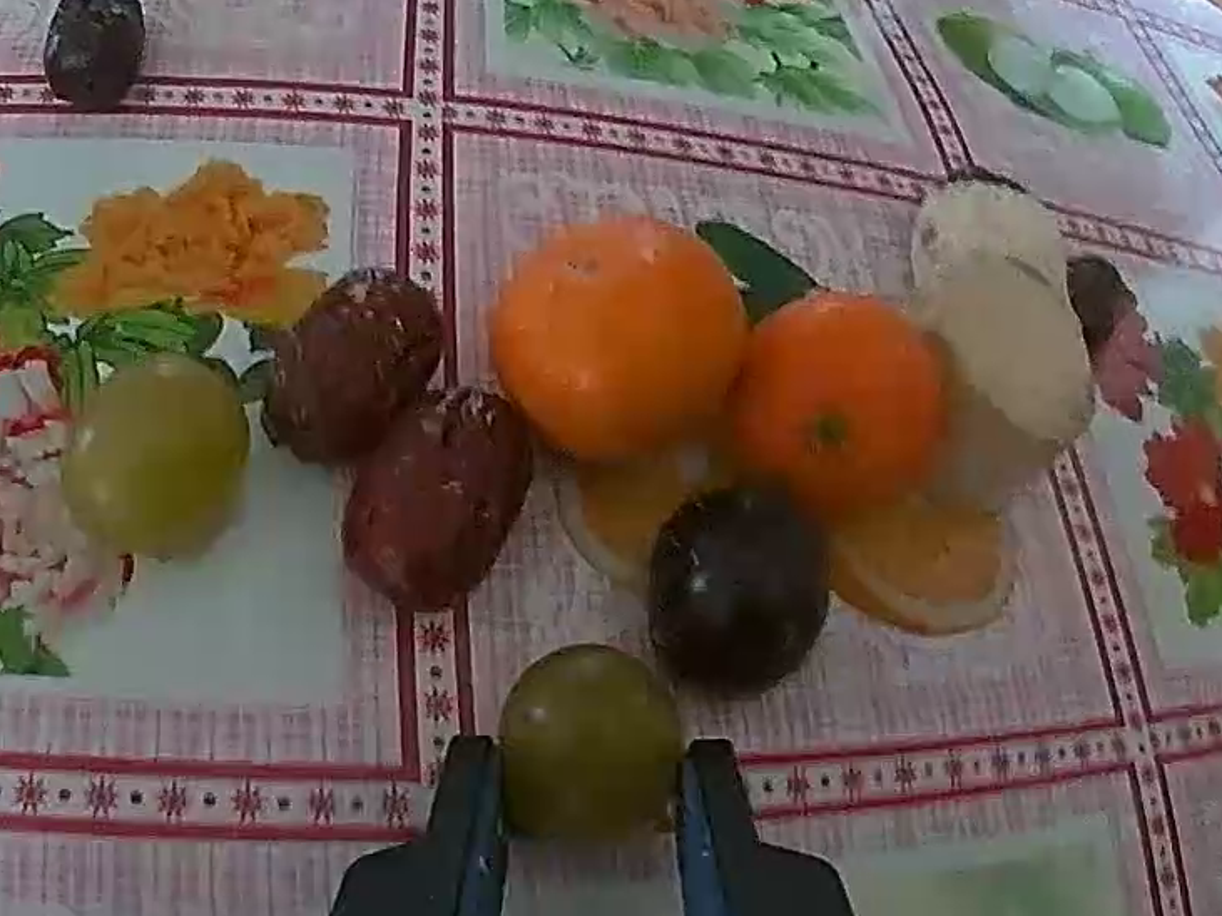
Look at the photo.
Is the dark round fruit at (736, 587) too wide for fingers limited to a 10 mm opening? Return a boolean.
true

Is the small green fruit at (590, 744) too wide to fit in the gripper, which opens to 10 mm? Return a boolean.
true

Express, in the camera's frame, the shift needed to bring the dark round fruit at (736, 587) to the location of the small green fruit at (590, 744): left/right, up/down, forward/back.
19 mm left, 16 mm down, 18 mm back

